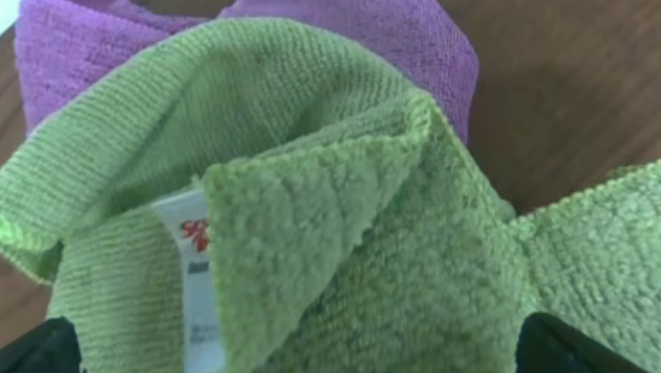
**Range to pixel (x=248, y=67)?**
14.1 cm

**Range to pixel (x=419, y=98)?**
10.8 cm

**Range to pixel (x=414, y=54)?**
18.8 cm

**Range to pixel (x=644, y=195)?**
12.3 cm

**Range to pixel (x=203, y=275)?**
11.4 cm

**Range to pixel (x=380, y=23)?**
19.4 cm

